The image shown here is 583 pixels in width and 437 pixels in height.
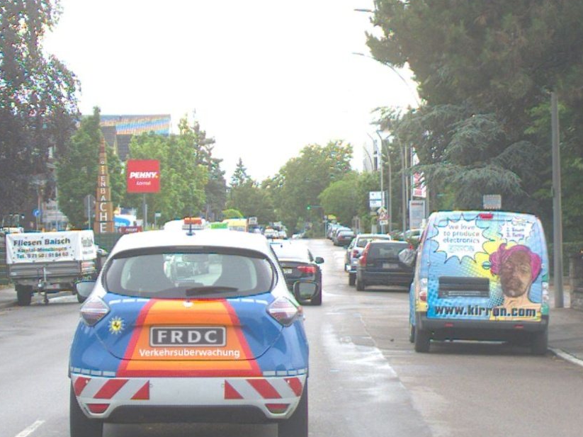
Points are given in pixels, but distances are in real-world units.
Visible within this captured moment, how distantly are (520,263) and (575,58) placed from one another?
10334 millimetres

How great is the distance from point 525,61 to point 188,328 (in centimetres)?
1787

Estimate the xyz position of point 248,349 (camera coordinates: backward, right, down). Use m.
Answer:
(-16.38, -0.29, 0.88)

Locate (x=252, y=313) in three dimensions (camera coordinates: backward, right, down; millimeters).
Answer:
(-16342, -263, 636)

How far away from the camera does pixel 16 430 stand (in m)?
18.8

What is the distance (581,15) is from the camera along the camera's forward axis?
111 feet

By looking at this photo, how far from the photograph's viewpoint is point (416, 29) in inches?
1335

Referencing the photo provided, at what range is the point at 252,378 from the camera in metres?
16.2

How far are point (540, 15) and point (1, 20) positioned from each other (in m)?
33.6

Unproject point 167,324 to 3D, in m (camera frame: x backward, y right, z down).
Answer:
(-16.35, -0.83, 0.71)

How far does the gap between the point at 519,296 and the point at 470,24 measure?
15.5 feet

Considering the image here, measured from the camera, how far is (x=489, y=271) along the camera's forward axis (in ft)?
102

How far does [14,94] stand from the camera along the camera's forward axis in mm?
66166

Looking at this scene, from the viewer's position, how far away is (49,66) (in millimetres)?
65809

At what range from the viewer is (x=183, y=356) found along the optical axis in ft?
53.5

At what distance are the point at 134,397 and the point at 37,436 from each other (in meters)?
1.96

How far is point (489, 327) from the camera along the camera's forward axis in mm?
32594
